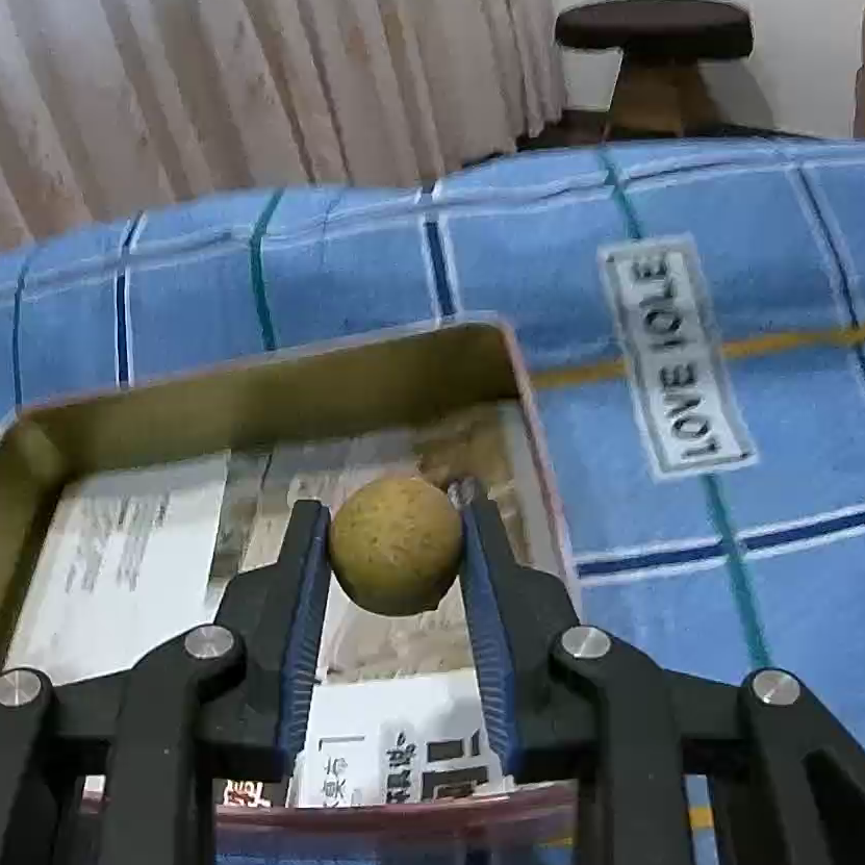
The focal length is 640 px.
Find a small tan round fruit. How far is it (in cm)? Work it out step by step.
Pixel: (395, 537)
Edge pixels: (395, 476), (395, 615)
Span in pixels = 615 - 476 = 139 px
Real span ~ 2.5 cm
Distance from the camera = focal length * real span / span in pixels = 640 * 2.5 / 139 = 11.5 cm
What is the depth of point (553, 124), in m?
2.28
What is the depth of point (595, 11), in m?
1.68
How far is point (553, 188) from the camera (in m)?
0.25
